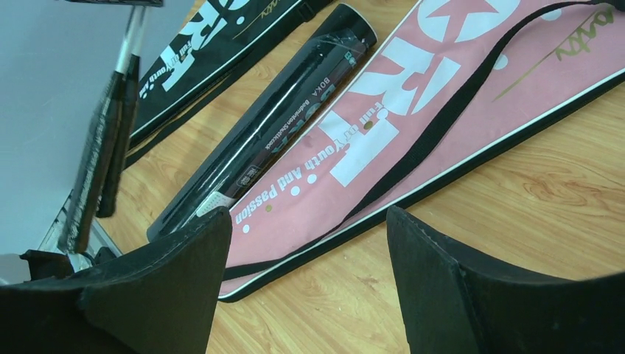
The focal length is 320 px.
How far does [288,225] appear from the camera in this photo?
36.2cm

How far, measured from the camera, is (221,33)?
0.560 metres

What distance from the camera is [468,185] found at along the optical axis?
12.32 inches

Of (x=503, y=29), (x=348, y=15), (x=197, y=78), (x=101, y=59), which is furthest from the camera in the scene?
(x=101, y=59)

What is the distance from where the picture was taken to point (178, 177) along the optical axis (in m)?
0.530

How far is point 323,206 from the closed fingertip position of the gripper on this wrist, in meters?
0.201

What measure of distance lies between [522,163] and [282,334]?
1.021ft

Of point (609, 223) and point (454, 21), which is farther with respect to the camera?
point (454, 21)

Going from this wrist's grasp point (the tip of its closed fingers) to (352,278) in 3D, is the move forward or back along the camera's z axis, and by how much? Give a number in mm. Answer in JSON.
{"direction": "forward", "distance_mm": 194}

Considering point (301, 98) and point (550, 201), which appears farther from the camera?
point (301, 98)

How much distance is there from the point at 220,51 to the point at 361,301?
460 millimetres

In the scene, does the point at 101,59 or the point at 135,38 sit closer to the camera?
the point at 135,38

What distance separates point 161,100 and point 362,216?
0.460 meters

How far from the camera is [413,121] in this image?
329mm

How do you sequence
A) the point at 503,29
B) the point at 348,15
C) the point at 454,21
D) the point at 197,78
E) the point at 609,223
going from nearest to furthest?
the point at 609,223
the point at 503,29
the point at 454,21
the point at 348,15
the point at 197,78

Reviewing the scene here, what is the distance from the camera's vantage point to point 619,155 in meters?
0.263

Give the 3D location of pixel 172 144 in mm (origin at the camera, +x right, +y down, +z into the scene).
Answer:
(-243, -54, 561)

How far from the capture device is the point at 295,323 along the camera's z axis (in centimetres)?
36.0

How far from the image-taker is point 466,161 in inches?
11.86

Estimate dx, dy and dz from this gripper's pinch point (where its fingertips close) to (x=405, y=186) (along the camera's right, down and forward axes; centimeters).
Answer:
(10.4, -0.6, 17.2)

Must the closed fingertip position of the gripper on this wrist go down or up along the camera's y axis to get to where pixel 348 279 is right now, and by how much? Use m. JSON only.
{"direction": "down", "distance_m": 0.095}

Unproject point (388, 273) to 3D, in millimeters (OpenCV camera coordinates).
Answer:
(82, 101, 327)

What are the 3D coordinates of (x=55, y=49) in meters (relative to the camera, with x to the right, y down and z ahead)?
(-0.459, -0.228, 0.566)

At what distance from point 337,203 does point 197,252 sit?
0.248 m

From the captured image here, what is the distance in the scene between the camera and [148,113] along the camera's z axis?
23.45 inches

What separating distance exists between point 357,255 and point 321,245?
0.135 feet

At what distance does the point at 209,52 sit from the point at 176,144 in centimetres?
17.5
